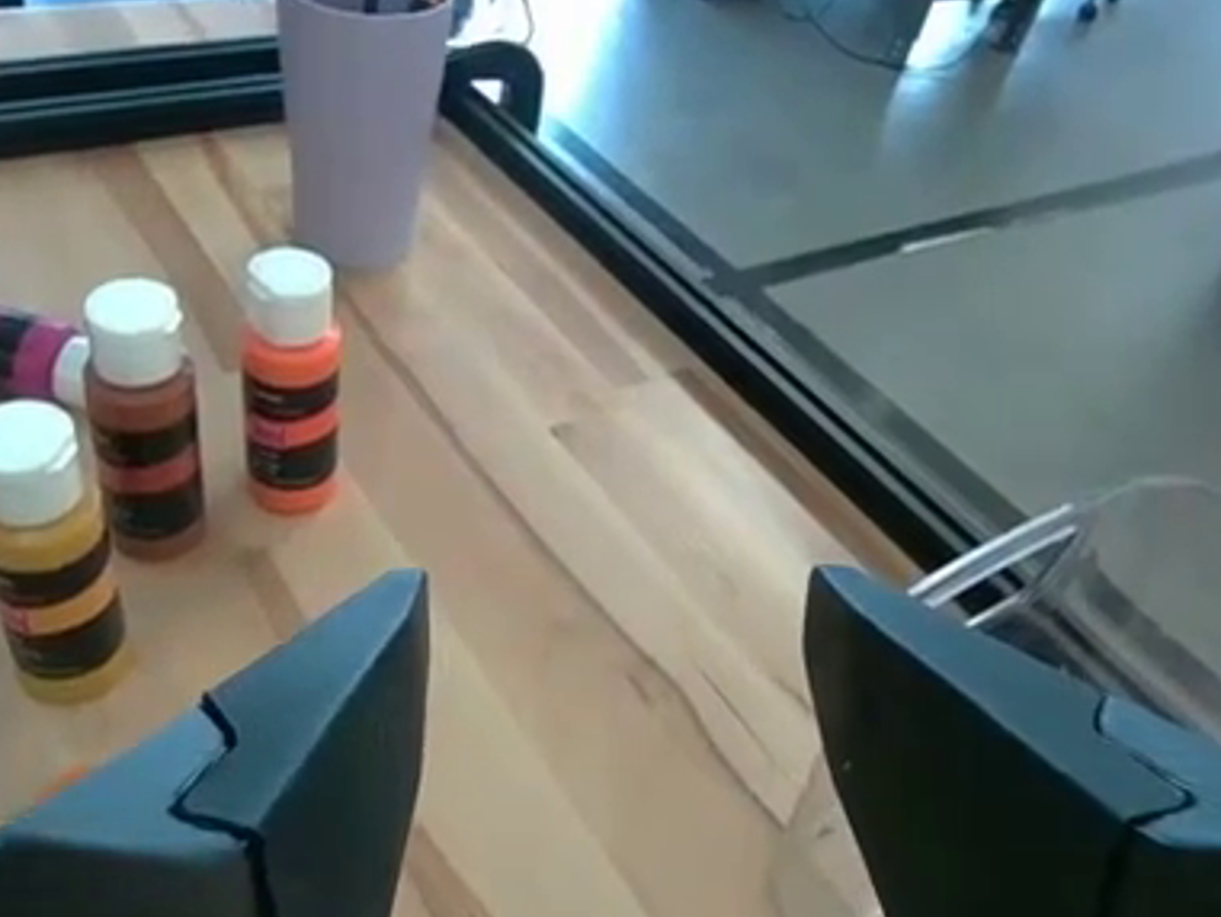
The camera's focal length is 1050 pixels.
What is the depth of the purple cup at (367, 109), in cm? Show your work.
Actual span ≈ 6.6 cm
Endpoints: (286, 109), (434, 109)
Apparent span = 434 − 286 = 148 px
Depth = focal length × actual span / apparent span = 1050 × 6.6 / 148 = 46.8 cm
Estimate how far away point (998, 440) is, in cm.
190.0
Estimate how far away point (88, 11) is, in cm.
67.6
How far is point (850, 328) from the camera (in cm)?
209.5
